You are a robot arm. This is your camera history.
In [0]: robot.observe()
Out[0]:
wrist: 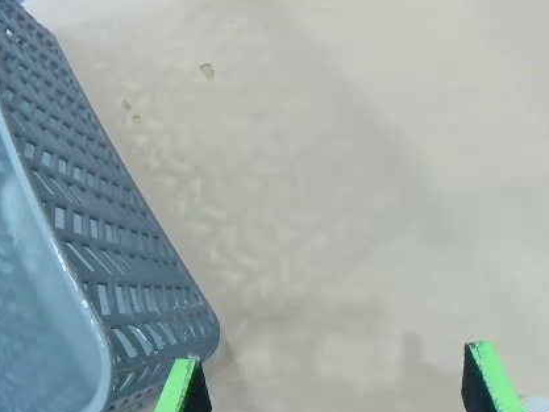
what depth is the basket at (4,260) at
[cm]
As far as I can tell, the basket at (4,260) is 30.0 cm from the camera.

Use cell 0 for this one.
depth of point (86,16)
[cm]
The picture puts point (86,16) at a depth of 32.5 cm.

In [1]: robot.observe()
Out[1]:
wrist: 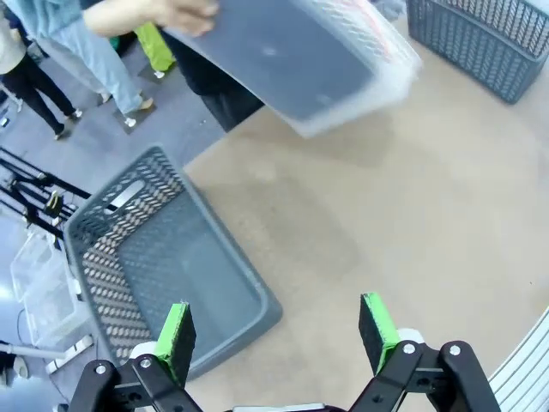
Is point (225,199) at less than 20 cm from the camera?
Nope

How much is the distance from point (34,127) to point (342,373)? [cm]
The Euclidean distance from point (34,127) to point (342,373) measures 359.4 cm.

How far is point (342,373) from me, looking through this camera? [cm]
Seen from the camera, point (342,373) lies at a depth of 36.7 cm.

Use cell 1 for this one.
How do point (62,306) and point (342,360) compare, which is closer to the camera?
Of the two, point (62,306) and point (342,360), the one nearest the camera is point (342,360).

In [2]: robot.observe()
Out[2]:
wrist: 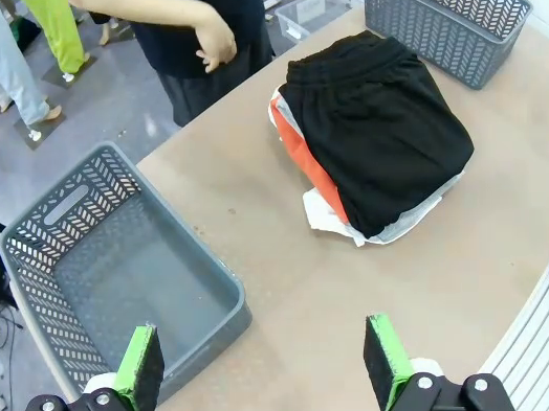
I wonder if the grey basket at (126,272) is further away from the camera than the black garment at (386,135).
Yep

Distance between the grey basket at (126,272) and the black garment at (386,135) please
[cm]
Straight-line distance, the grey basket at (126,272) to the black garment at (386,135): 40.5 cm.

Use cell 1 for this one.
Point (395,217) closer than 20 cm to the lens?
Nope

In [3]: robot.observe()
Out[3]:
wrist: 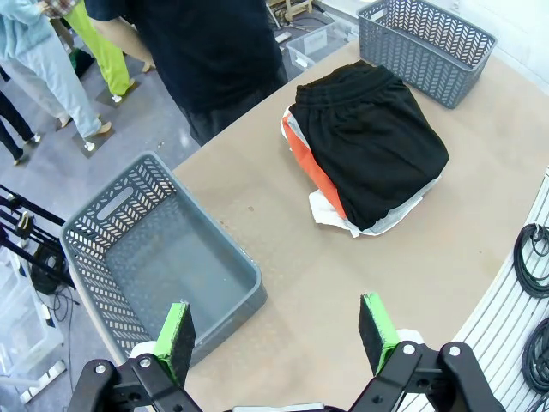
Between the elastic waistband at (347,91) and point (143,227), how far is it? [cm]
Between point (143,227) and the elastic waistband at (347,91), the distance is 43.9 cm.

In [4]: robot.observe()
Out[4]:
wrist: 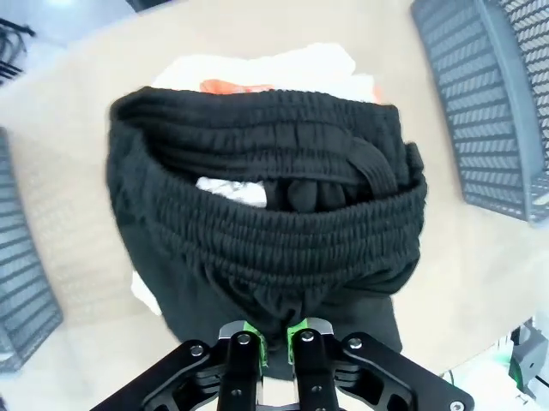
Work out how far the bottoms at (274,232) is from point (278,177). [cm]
The 3D distance between the bottoms at (274,232) and point (278,177) comes to 2.0 cm.

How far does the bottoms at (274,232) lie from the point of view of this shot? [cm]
The estimated depth of the bottoms at (274,232) from the camera is 10.5 cm.

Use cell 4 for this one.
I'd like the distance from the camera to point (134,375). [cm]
The distance from the camera to point (134,375) comes out to 34.6 cm.

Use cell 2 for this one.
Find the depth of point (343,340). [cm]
Point (343,340) sits 45.3 cm from the camera.

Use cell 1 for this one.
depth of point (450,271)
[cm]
From the lens, point (450,271) is about 37.9 cm away.

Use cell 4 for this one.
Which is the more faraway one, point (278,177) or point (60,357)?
Measured from the camera, the farther of point (278,177) and point (60,357) is point (60,357).

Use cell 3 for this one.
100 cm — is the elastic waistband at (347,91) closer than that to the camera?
Yep

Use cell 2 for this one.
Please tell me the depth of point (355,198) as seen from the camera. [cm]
The depth of point (355,198) is 44.5 cm.

